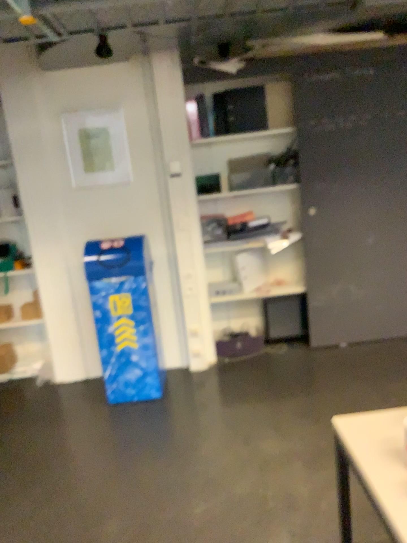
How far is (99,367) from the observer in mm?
3461

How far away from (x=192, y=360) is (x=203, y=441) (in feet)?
3.23

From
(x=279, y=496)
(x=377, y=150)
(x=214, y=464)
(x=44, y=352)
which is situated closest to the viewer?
(x=279, y=496)

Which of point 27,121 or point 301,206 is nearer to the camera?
point 27,121

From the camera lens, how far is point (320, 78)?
125 inches

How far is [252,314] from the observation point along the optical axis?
3740 millimetres

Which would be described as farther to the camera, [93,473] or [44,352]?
[44,352]

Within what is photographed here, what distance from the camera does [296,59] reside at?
10.3 ft

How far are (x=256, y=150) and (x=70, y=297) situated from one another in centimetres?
179

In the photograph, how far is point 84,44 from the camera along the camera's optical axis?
2.50 m

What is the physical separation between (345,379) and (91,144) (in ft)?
7.66

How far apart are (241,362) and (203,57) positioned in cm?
221

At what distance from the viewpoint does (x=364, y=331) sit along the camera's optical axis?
3.56m

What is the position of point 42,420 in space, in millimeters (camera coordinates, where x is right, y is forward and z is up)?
(-1034, 2945, -957)

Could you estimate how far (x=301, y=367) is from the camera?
130 inches

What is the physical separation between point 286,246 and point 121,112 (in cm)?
157

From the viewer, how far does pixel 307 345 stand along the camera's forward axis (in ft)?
12.0

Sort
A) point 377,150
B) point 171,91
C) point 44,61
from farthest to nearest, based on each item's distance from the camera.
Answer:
1. point 377,150
2. point 171,91
3. point 44,61

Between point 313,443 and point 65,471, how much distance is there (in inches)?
51.0

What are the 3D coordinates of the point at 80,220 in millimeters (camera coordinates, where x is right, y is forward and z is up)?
(-878, 3273, 350)

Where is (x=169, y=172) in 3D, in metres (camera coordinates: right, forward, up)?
(-0.24, 3.14, 0.67)

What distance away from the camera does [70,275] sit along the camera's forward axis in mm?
3348

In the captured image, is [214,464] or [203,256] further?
[203,256]
